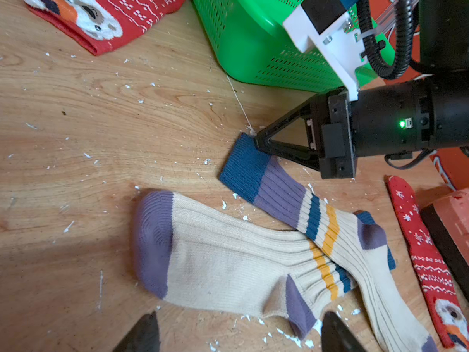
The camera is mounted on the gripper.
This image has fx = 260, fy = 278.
How far ahead, along the approach direction, is the matching sock located at 212,263 from the gripper fingers? Around 8.9 centimeters to go.
From the tips of the fingers, how far forward along the approach axis is the red snowflake sock located at 434,276? It's 20.7 centimeters.
so is the red snowflake sock located at 434,276 left of the tool tip or what No
